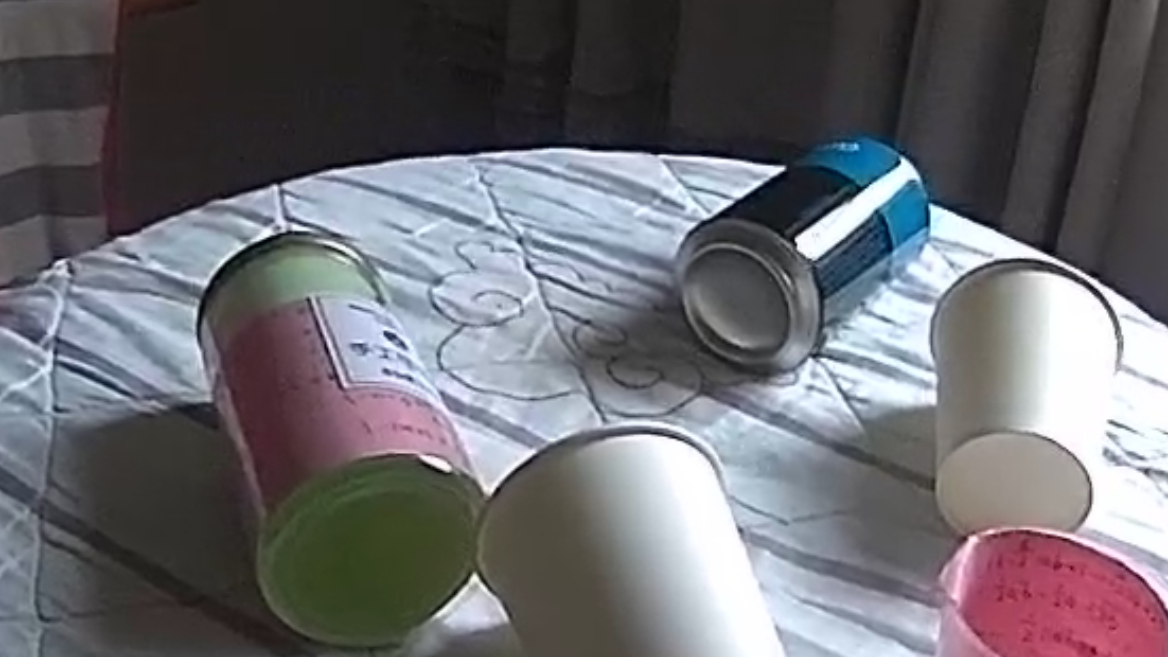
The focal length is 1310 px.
From the camera's view, which way should the pink-and-green canister at [335, 437] not be slid if it is meant to get closer to the blue can at [806, 251] sideways: left or right?
A. left
B. right
A
Suppose the pink-and-green canister at [335, 437] moved straight down the image without any sideways drift. Would it end up in the right half of the frame?
A. yes
B. no
B
